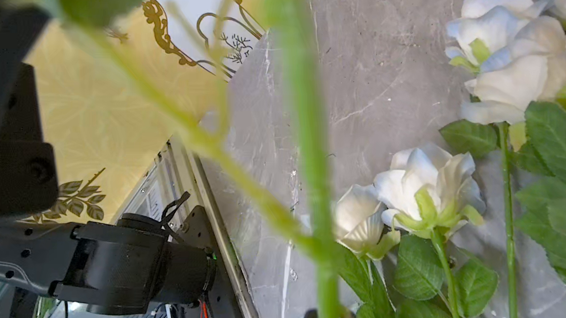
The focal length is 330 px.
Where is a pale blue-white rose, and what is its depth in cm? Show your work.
Pixel: (428, 190)
Opposite edges: (381, 202), (473, 179)
Span in pixels = √((473 − 381)² + (202 − 179)²) = 95 px
Real span ≈ 7.1 cm
Depth = focal length × real span / span in pixels = 330 × 7.1 / 95 = 24.7 cm
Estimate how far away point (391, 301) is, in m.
0.270
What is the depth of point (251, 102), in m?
0.517
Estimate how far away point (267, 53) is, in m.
0.549
